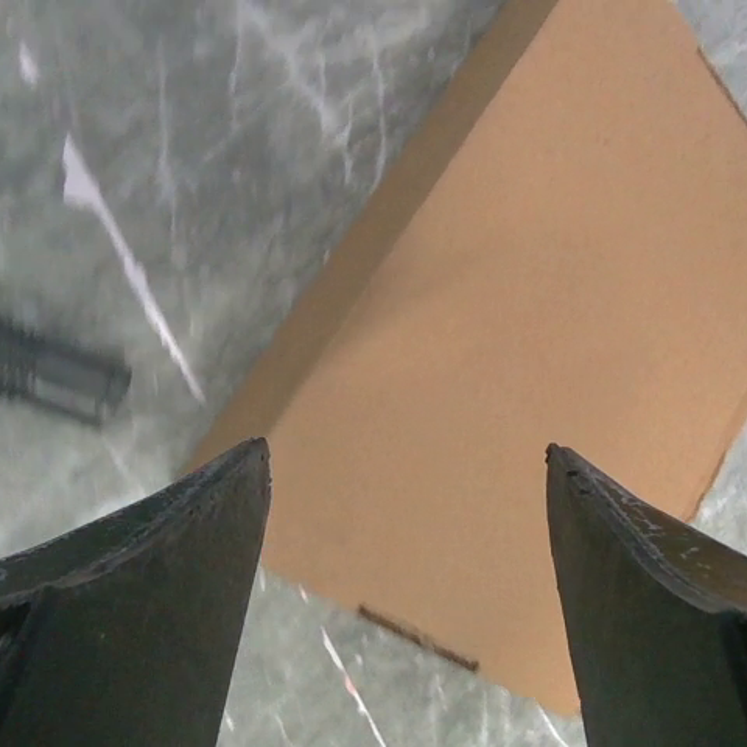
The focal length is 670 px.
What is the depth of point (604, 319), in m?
0.265
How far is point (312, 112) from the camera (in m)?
0.261
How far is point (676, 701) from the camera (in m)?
0.071
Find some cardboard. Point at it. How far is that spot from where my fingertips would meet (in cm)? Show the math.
Where the fingertips would meet: pixel (406, 456), depth ≈ 14.9 cm
Cardboard: pixel (553, 299), depth ≈ 25.1 cm
Forward = object depth - fingertip depth = 25.1 - 14.9 = 10.2 cm
Right of the fingertips ≈ 5.1 cm
Down from the fingertips ≈ -4.7 cm
Straight-line distance = sqrt(forward^2 + right^2 + down^2) = sqrt(10.2^2 + 5.1^2 + (-4.7)^2) = 12.3 cm
